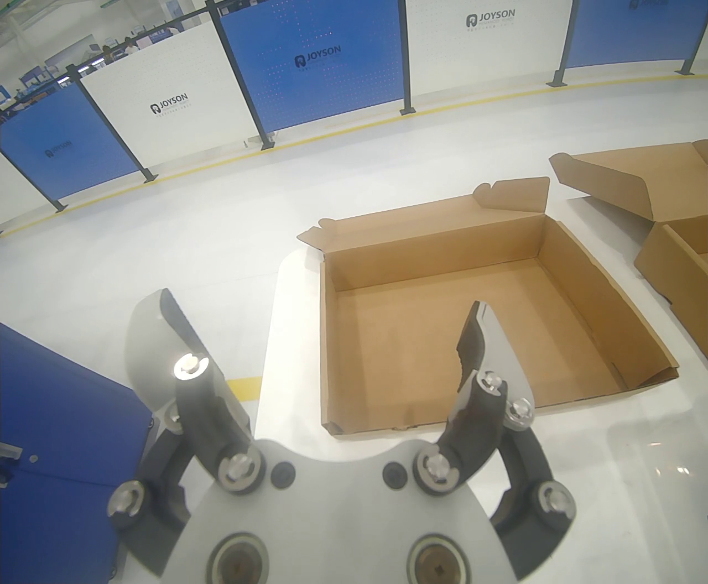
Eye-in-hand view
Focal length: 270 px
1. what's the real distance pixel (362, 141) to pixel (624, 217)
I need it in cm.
Around 248 cm.
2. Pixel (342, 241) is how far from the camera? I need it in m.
Around 0.44 m.
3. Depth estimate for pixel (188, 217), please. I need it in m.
Around 2.27 m.
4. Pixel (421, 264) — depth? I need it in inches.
Around 15 in.
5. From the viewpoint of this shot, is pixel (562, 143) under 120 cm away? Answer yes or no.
No.
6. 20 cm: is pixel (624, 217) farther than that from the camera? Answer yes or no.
Yes.
